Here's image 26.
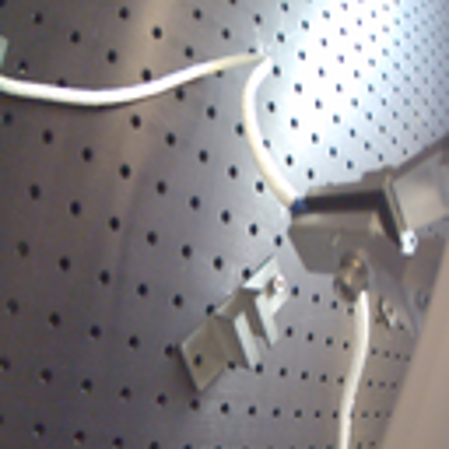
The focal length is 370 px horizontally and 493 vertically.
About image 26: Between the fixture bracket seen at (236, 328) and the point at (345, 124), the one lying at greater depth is the point at (345, 124).
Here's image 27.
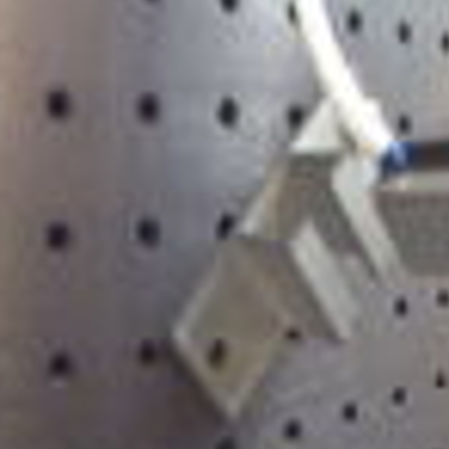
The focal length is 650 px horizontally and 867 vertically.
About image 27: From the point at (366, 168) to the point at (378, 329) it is 4.4 cm.
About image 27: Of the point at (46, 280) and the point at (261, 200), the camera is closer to the point at (46, 280).
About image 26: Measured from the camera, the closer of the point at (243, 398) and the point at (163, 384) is the point at (163, 384).
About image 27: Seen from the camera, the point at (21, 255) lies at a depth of 15.3 cm.
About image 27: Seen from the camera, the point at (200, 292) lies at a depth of 17.7 cm.
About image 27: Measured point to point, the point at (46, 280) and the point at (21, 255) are 0.8 cm apart.
